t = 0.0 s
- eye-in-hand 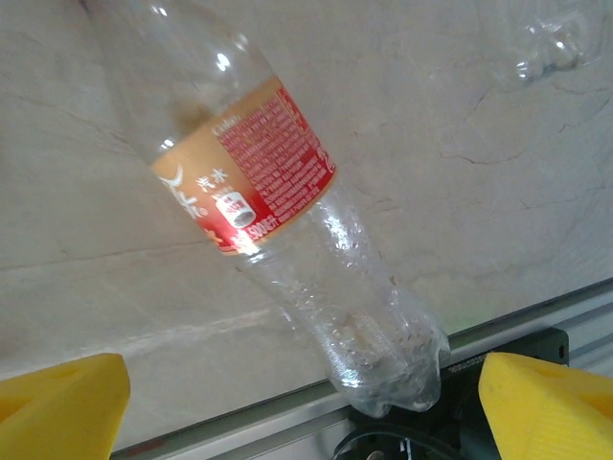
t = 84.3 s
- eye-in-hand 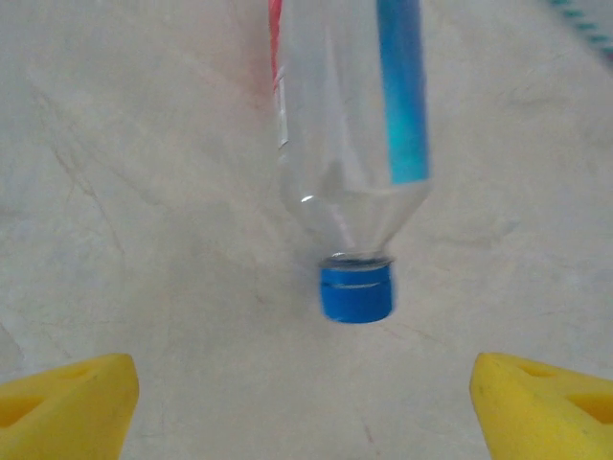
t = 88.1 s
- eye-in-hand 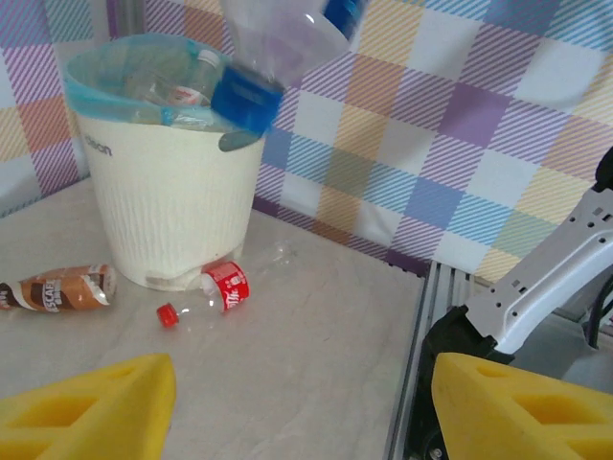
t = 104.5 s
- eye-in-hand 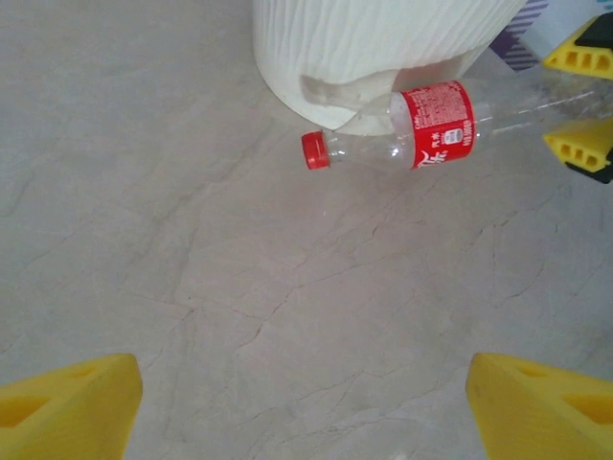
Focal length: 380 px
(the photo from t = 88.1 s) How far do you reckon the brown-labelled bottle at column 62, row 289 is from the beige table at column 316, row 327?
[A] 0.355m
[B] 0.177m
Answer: A
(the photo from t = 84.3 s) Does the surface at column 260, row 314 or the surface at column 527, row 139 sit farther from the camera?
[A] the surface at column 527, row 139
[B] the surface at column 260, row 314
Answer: A
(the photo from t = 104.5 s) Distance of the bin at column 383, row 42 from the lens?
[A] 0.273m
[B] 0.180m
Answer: A
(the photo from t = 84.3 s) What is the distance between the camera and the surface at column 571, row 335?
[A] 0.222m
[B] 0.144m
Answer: A
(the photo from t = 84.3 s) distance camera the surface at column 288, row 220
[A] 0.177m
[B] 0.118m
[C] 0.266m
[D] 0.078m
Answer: A
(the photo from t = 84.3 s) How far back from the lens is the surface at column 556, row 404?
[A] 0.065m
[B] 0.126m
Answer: A
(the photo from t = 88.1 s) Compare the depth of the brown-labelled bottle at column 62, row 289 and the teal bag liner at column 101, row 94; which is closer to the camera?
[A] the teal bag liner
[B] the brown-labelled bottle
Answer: A
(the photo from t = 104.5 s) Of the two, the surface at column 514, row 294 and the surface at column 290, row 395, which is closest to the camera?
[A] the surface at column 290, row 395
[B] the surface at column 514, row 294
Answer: A
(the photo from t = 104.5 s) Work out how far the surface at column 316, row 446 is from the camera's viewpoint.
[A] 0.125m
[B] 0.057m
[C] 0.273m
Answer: C
